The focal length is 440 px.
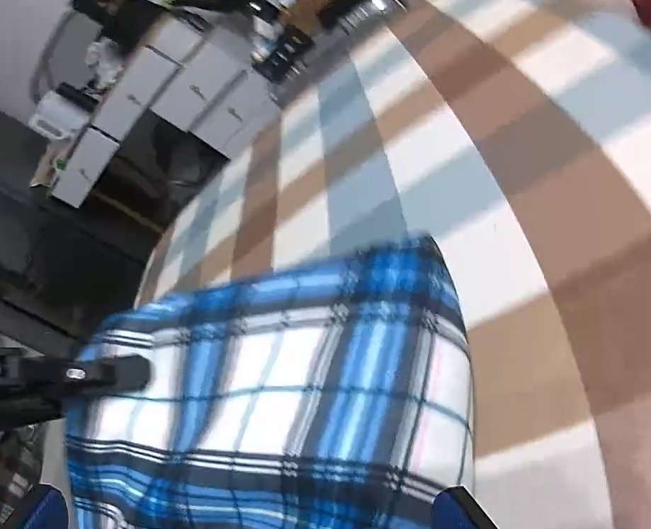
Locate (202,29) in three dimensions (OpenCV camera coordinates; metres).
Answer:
(-0.363, -0.809, 1.271)

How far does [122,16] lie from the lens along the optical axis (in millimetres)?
1164

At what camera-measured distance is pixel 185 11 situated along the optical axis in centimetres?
129.7

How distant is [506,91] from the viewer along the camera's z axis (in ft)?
0.904

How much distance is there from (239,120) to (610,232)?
4.580 ft

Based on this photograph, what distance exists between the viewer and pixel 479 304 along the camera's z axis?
205 millimetres

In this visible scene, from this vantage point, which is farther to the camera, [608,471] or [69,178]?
[69,178]

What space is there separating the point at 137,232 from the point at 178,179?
34.7 centimetres

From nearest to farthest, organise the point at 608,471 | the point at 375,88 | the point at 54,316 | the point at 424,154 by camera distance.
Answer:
the point at 608,471 < the point at 424,154 < the point at 375,88 < the point at 54,316

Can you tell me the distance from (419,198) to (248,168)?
32.8 centimetres

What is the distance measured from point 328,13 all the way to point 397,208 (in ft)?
3.404

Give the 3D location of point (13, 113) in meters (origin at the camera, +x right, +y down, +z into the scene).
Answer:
(-1.436, -0.837, 1.643)

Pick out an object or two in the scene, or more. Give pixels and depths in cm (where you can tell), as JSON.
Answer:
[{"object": "checked cloth", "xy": [593, 225], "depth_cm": 17.9}, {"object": "garment", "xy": [274, 438]}]

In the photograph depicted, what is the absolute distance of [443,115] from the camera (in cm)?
31.3

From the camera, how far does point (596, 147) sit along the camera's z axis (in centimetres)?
19.8

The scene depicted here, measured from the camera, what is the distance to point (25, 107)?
64.49 inches

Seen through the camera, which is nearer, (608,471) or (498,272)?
(608,471)

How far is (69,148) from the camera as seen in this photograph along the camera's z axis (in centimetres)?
138.9
